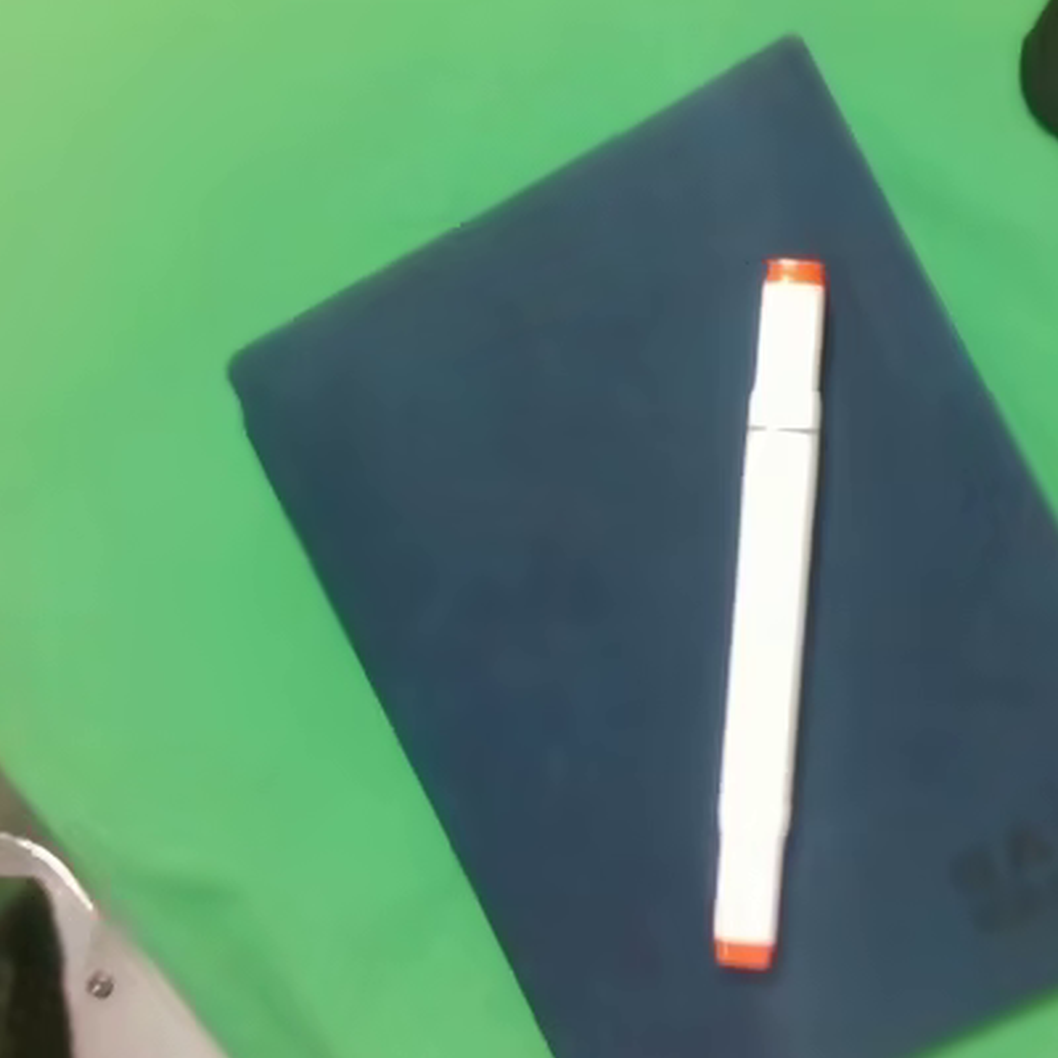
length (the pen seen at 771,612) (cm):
16.4
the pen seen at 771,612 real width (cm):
1.6
